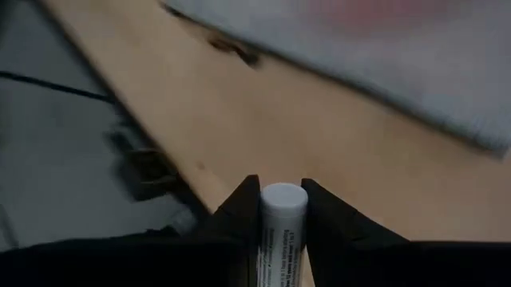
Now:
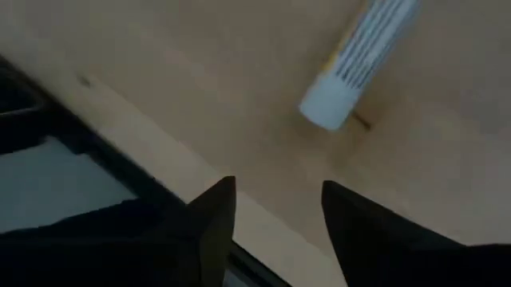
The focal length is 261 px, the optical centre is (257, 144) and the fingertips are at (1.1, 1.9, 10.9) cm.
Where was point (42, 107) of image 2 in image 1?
[174, 176]
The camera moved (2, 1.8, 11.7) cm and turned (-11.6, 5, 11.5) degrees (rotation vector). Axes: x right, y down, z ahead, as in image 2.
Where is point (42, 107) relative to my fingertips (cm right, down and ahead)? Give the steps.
Match in image 1: (174, 176)
Lens distortion: small
With the camera's turn undone = (174, 176) rotated by (11.6, -5, -11.5) degrees = (152, 142)
Disparity in x = 152 - 42 = 110 px
Pixels from centre = 152 - 257 = -105 px
Depth = (focal length · move right - pixels from centre · move ahead) / disparity = (261 · 2 - (-105) · 11.7) / 110 = (522 - (-1228.5)) / 110 = 1750.5 / 110 = 15.9 cm
Right of the camera ≈ -13.3 cm
Down from the camera ≈ -2.3 cm
From the fingertips = (right, down, depth) - fingertips = (-13.3, -2.3, 15.9) - (1.1, 1.9, 10.9) = (-14.4, -4.2, 5.0) cm
Would closing now pinch that exact spot? no
